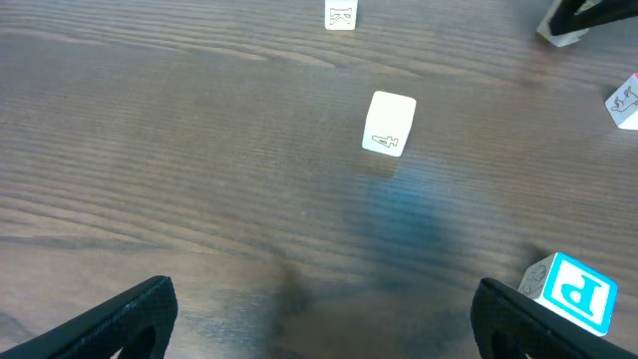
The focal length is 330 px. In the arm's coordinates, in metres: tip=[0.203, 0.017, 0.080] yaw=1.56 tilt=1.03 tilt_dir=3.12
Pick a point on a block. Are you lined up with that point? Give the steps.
Block: at (561, 283)
Going straight down, the gripper lands at: (317, 336)
Gap right in the image ≈ 0.120 m
Gap up in the image ≈ 0.020 m
Image right, in the arm's axes = (cos(yaw), sin(yaw)) = (cos(1.56), sin(1.56)) = (0.011, 1.000)
Image up, in the arm's axes = (-sin(yaw), cos(yaw)) = (-1.000, 0.011)
Move = gap right · image right + gap up · image up = 0.120 · (0.011, 1.000) + 0.020 · (-1.000, 0.011) = (-0.019, 0.120) m
Goal = tip + move = (0.203, 0.017) + (-0.019, 0.120) = (0.184, 0.137) m
Distance to move = √((-0.019)² + 0.120²) = 0.121 m
Lined up (within 0.02 m)? 0.121 ≥ 0.02, so no
